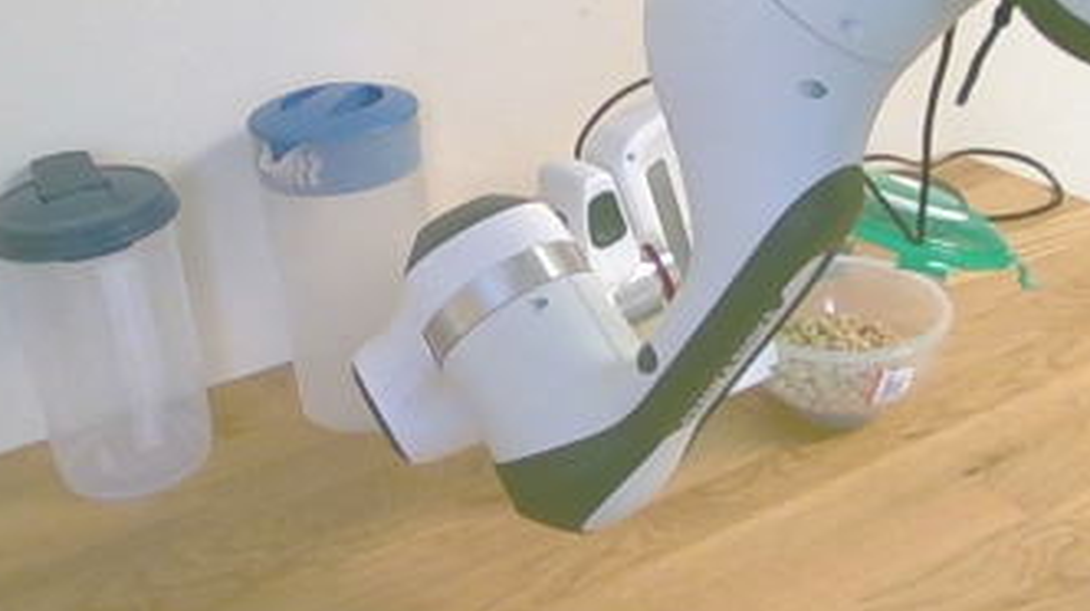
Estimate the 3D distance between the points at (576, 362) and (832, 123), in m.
0.194
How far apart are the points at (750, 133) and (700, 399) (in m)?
0.142
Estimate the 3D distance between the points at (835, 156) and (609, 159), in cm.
25.8
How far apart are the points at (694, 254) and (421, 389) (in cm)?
21.5
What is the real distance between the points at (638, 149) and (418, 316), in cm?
17.3
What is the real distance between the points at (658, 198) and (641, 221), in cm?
2.5
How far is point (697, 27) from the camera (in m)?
0.501
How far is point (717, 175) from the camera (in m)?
0.526
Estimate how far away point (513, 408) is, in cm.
64.4
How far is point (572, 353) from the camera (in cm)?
64.3
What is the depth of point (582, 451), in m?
0.625
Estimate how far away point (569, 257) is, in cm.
67.2
